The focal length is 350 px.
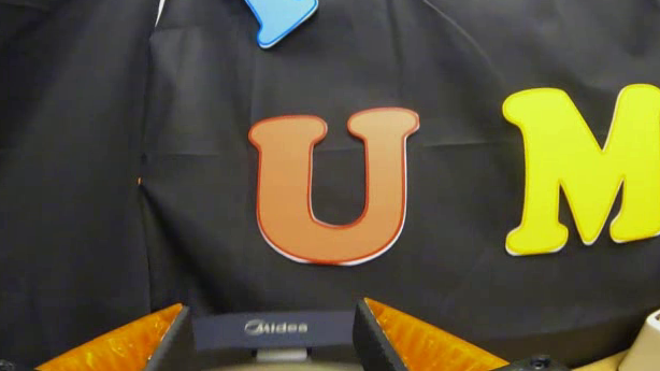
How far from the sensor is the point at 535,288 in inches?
17.92

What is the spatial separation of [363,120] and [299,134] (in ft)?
0.38

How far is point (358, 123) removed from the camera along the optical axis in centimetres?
55.5

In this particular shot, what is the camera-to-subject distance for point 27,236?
1.513ft

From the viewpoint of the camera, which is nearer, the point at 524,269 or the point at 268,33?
the point at 524,269

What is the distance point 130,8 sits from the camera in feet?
2.00

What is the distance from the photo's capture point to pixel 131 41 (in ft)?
2.05

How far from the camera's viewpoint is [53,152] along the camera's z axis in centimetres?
50.7

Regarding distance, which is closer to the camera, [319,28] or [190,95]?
[319,28]

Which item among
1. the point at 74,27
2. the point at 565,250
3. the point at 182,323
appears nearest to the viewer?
the point at 182,323

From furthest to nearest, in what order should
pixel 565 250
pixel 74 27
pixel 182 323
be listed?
pixel 74 27
pixel 565 250
pixel 182 323

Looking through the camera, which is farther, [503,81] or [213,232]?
[213,232]

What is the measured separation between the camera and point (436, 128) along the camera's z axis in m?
0.51

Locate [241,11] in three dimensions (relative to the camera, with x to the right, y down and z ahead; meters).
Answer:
(-0.184, -0.435, 0.640)

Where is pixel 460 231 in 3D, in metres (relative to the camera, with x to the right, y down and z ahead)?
(0.204, 0.083, 0.498)

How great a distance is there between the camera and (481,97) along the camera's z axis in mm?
480

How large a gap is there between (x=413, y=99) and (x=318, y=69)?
187 millimetres

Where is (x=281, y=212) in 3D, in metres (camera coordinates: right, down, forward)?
(-0.082, 0.052, 0.572)

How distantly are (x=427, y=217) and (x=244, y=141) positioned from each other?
36.0cm

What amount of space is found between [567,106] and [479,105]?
0.15 m

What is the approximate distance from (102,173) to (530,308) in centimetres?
84.0

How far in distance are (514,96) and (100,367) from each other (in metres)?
0.56

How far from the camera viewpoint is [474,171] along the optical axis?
491 mm
